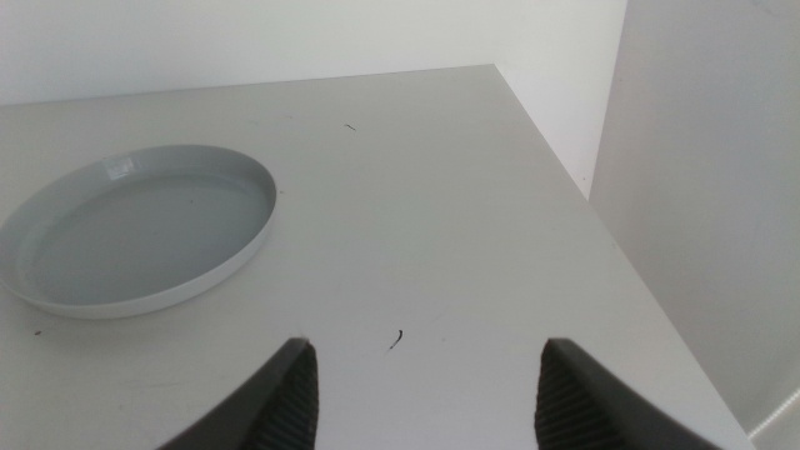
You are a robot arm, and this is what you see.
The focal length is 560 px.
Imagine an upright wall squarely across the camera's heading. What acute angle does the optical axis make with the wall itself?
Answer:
52°
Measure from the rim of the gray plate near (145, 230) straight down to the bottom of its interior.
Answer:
17 millimeters
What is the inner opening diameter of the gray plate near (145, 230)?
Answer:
176 millimeters
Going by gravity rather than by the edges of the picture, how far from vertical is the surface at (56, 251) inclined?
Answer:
89°
